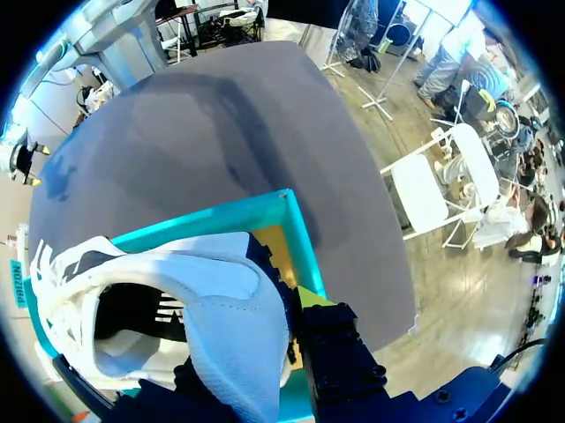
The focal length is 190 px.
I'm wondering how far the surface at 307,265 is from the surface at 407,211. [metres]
That's roughly 0.781 m.
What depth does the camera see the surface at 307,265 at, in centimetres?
Maybe 18.3 cm.
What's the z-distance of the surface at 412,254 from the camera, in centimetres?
112.8 cm from the camera.
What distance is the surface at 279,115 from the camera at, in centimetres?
Around 37.4 cm.
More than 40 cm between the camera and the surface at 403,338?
Yes.
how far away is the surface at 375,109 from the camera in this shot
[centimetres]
I'd say 139.1 cm.
